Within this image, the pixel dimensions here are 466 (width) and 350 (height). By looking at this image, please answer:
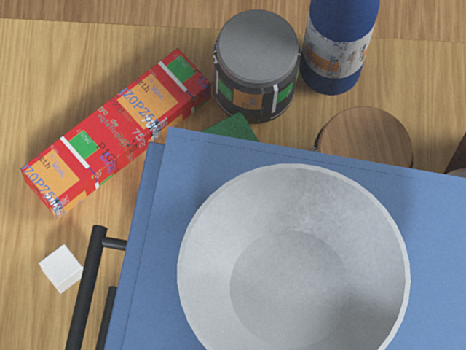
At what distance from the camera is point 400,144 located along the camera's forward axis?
42.42 inches

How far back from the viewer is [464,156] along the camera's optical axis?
1093 millimetres

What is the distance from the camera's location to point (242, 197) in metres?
0.774

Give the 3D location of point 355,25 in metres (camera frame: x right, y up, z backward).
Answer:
(0.106, 0.128, -1.068)

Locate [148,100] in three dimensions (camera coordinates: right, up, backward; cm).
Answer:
(-7.8, 6.9, -115.4)

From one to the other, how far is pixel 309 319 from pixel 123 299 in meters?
0.118

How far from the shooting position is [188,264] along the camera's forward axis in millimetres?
753

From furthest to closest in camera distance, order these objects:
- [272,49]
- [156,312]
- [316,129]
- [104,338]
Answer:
1. [316,129]
2. [272,49]
3. [104,338]
4. [156,312]

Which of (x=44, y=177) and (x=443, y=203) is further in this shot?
(x=44, y=177)

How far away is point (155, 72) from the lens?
116.4 centimetres

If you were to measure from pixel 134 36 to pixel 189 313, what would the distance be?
53.4 cm

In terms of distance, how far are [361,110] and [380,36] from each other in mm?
963

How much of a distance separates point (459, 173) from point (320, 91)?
0.634 ft

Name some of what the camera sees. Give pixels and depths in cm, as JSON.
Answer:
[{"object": "box", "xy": [116, 133], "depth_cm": 114.2}, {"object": "jar", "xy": [255, 65], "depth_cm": 110.5}]

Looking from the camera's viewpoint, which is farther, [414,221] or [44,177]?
[44,177]

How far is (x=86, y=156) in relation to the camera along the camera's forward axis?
113.4 centimetres

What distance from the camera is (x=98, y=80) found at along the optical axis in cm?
120.0

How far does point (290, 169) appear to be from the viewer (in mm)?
769
